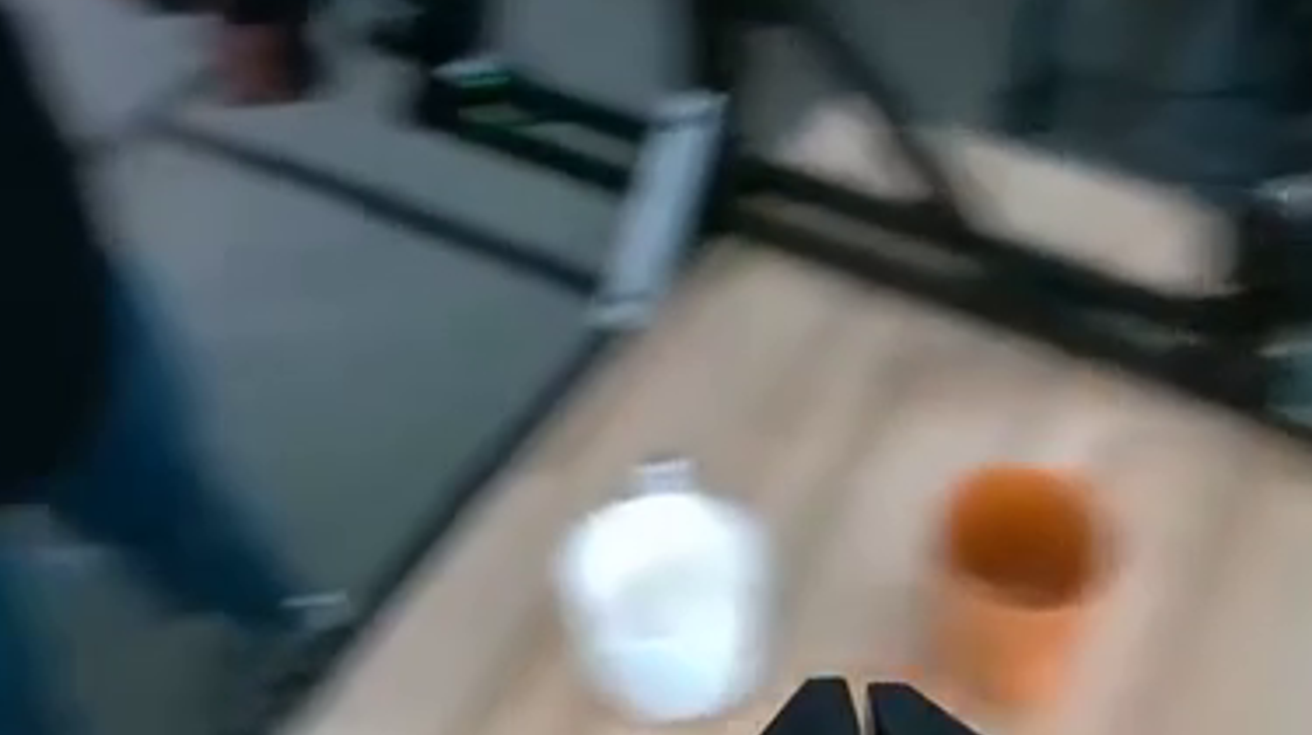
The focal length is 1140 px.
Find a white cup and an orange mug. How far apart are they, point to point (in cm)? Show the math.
White cup: at (662, 558), depth ≈ 54.5 cm
Orange mug: at (1019, 533), depth ≈ 56.8 cm
Offset in the image plane ≈ 17.6 cm
Depth offset = 56.8 − 54.5 = 2.3 cm
Total distance = √(offset in the image plane² + depth offset²) = √(17.6² + 2.3²) = 17.7 cm
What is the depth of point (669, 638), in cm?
53.4
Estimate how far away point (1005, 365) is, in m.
0.722
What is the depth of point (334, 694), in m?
0.586
